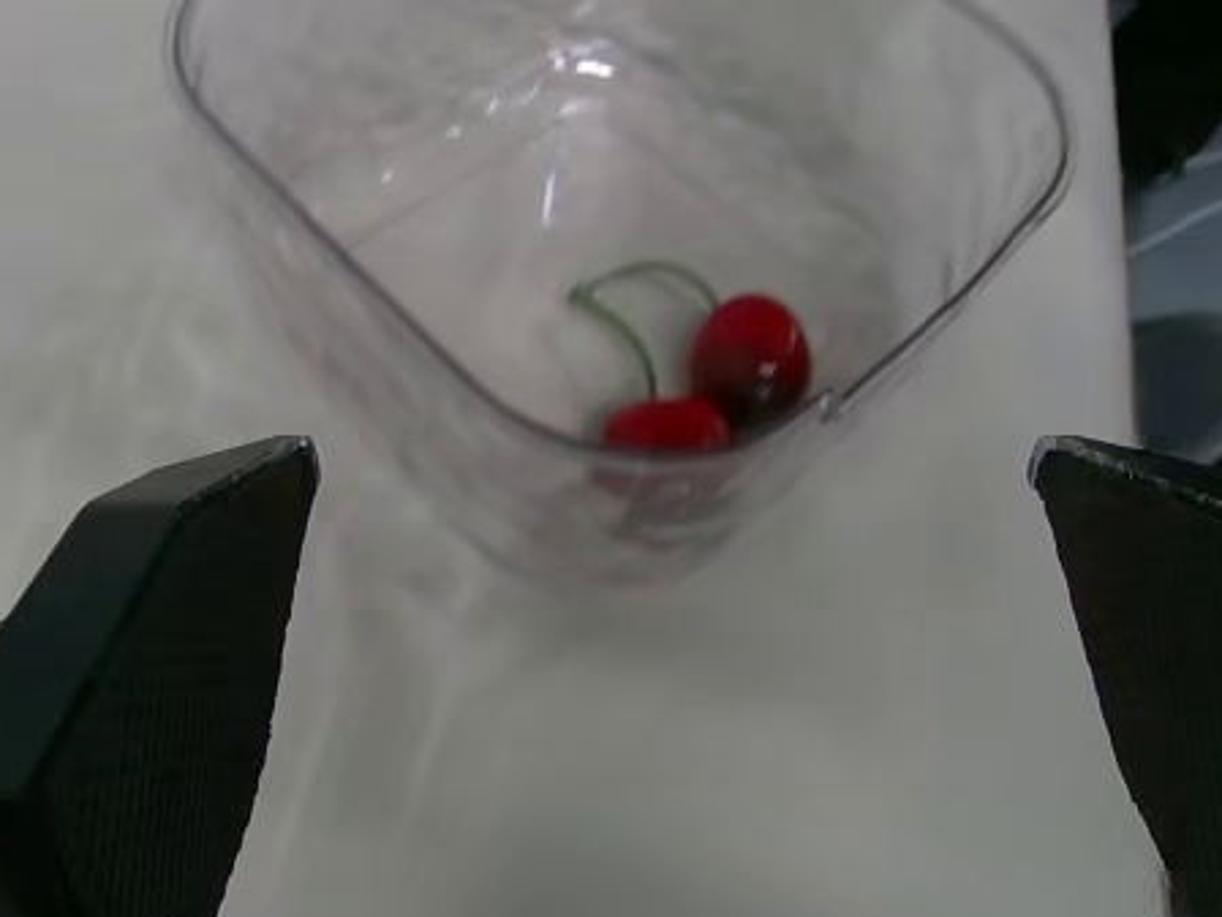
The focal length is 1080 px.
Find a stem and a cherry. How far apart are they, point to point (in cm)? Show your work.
Stem: at (581, 295), depth ≈ 27.1 cm
Cherry: at (749, 363), depth ≈ 23.4 cm
Gap in the image plane ≈ 4.1 cm
Depth gap = 27.1 - 23.4 = 3.7 cm
Total distance = √(gap in the image plane² + depth gap²) = √(4.1² + 3.7²) = 5.5 cm
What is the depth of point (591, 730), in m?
0.213
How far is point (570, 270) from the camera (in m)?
0.275
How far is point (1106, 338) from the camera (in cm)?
28.3
